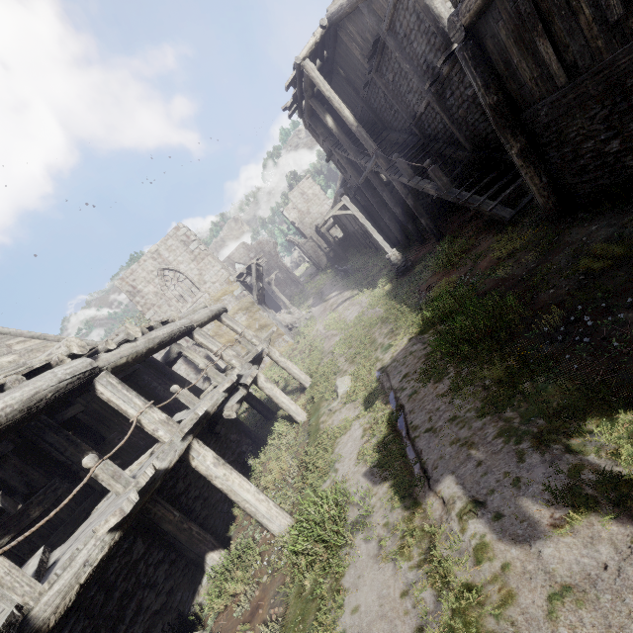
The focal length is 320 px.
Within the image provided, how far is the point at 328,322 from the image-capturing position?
18594 mm

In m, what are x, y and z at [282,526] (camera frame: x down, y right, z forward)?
(4.09, -0.66, 6.16)

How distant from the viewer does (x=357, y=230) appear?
29297 millimetres

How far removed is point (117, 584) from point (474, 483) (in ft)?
20.5

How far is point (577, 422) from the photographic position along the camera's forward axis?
3295 mm

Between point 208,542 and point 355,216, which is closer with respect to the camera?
point 208,542

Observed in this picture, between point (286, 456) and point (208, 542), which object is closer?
point (208, 542)

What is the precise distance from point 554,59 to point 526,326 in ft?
15.4

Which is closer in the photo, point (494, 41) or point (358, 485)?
point (358, 485)

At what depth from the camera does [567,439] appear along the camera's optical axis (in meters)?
3.34

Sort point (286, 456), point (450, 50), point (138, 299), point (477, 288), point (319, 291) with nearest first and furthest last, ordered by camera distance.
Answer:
point (477, 288)
point (286, 456)
point (450, 50)
point (138, 299)
point (319, 291)

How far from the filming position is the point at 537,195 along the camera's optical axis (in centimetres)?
776

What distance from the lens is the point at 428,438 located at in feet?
16.4

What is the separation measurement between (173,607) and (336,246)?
1240 inches

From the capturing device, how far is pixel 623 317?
421 cm

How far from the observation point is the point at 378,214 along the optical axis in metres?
22.0

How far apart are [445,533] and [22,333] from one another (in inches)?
405

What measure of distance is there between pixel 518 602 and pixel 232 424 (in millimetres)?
9816

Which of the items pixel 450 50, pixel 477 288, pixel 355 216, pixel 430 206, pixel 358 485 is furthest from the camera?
pixel 430 206

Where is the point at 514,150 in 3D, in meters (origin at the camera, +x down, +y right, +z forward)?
(-3.89, 4.65, 7.43)

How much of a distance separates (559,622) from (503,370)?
302 centimetres

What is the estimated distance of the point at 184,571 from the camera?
6.45 metres

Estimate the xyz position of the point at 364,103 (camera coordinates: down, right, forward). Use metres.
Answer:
(-11.28, 2.54, 16.75)
